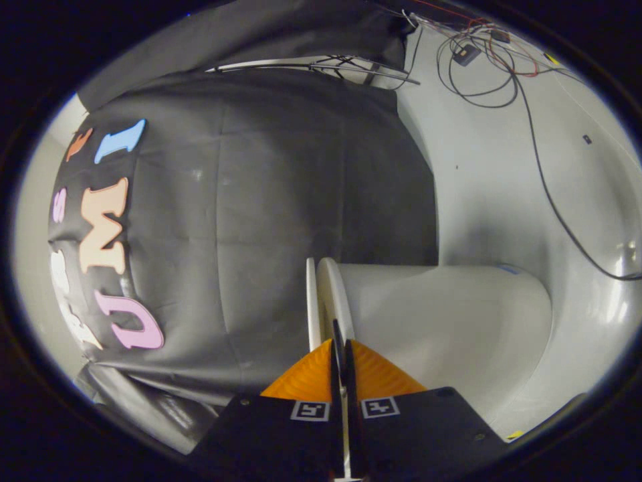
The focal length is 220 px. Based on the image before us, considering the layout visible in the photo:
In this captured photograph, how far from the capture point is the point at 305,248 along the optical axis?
0.500 metres

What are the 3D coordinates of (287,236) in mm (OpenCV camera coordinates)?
(-79, -12, 496)

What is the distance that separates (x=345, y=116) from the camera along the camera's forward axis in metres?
0.471

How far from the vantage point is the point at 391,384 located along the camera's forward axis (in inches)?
3.01

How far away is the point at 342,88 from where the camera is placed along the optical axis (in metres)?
0.469

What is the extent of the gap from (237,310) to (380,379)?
0.530 metres

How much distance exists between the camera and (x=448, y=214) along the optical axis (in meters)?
0.452

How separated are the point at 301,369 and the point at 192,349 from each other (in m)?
0.741

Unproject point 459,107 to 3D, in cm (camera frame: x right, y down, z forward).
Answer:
(32.0, -37.8, 33.4)

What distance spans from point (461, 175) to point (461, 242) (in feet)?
0.586

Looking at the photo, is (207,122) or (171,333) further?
(171,333)

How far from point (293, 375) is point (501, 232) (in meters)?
0.416

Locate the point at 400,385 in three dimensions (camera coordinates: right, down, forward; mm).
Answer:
(36, 79, 75)

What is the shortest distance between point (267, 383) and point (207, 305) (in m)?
0.354

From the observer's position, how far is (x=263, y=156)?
470 mm

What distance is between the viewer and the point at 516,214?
0.252 metres

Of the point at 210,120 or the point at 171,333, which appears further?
the point at 171,333

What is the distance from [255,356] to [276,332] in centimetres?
14.7

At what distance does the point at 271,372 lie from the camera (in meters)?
0.552

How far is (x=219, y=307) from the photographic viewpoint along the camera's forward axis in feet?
1.729
